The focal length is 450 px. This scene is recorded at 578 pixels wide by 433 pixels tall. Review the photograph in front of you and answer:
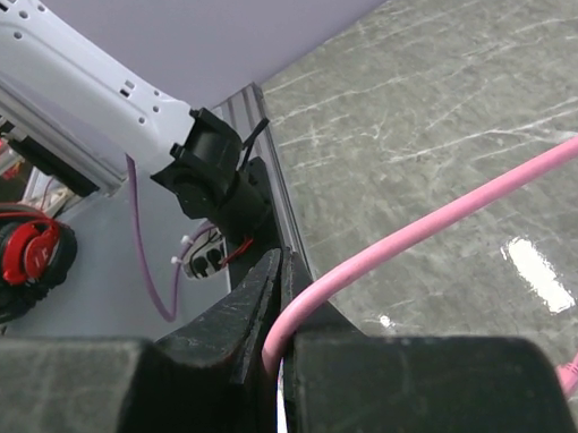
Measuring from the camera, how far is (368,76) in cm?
58.5

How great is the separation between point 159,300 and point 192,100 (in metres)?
0.357

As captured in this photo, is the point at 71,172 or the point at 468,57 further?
the point at 71,172

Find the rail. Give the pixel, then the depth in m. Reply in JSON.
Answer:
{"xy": [272, 162], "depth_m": 0.589}

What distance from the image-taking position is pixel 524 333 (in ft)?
1.044

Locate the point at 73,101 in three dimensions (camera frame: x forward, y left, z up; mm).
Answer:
(373, 182, 97)

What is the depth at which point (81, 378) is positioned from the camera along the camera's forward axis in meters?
0.033

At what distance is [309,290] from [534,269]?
307 millimetres

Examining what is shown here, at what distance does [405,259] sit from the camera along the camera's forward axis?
15.91 inches

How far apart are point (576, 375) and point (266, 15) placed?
0.595 metres

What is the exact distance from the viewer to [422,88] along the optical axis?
1.695 ft

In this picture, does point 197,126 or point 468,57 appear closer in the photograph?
point 197,126

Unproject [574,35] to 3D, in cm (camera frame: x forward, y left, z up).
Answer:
(44.1, -29.2, 18.5)

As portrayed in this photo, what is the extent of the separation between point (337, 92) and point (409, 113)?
132mm

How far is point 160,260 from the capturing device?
59.7cm

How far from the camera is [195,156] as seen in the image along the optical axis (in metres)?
0.416

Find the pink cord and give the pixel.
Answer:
(470, 202)

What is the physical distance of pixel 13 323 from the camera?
27.79 inches
